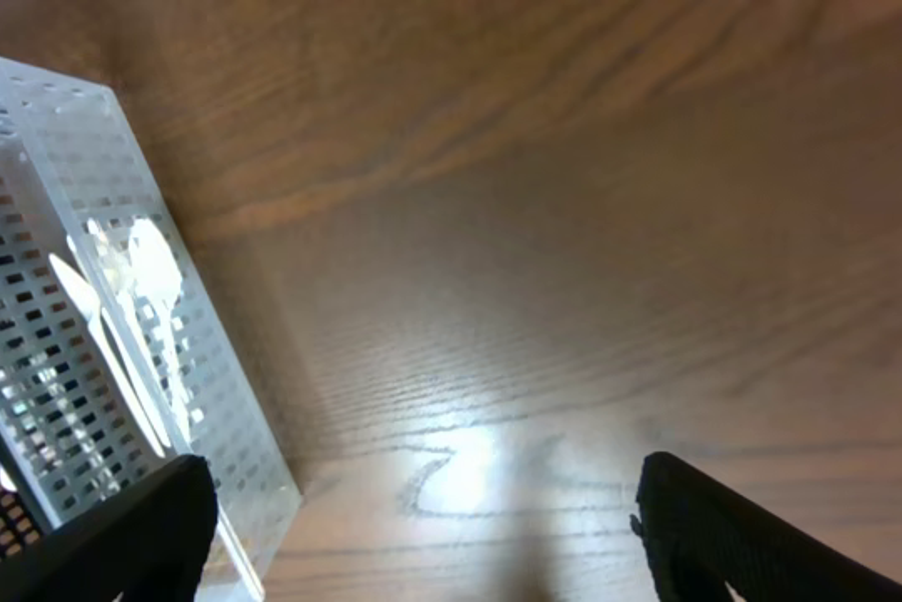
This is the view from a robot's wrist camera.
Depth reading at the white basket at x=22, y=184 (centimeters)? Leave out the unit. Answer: 37.6
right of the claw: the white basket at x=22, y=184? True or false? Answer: false
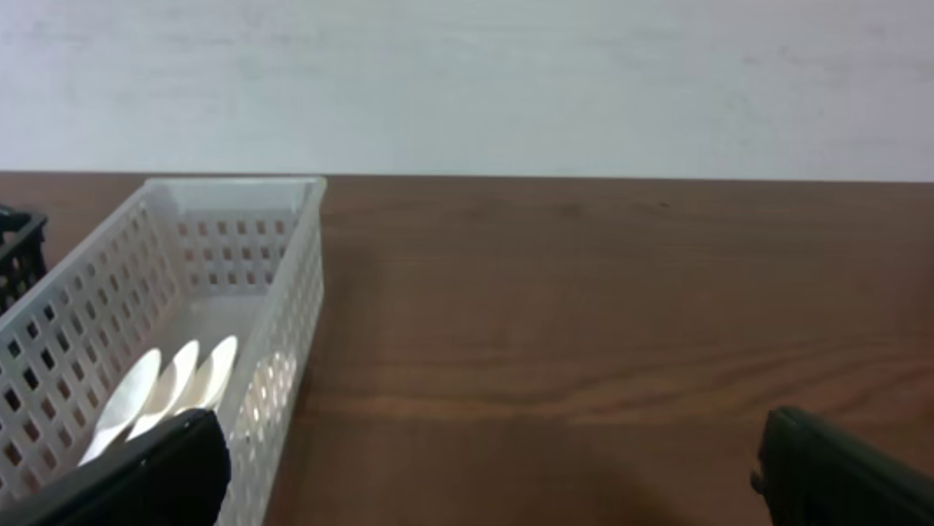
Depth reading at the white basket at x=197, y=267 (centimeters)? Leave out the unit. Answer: 40.6
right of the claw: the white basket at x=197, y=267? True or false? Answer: false
